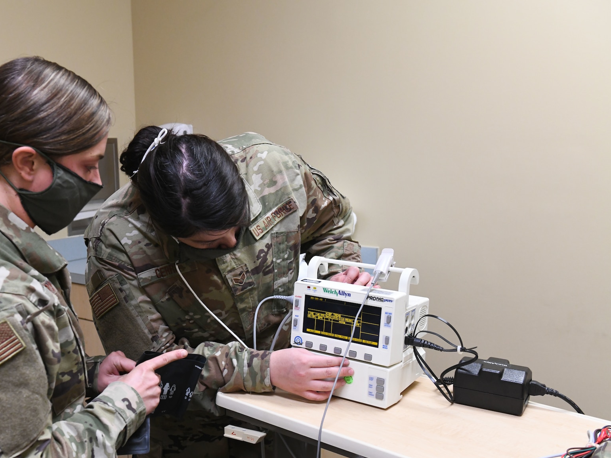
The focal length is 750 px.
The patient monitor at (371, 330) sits 1.44 m from the camera.
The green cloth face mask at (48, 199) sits 1.23 m from the camera.
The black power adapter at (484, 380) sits 1.43 m from the camera.
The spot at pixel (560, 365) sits 2.03 m from the camera.
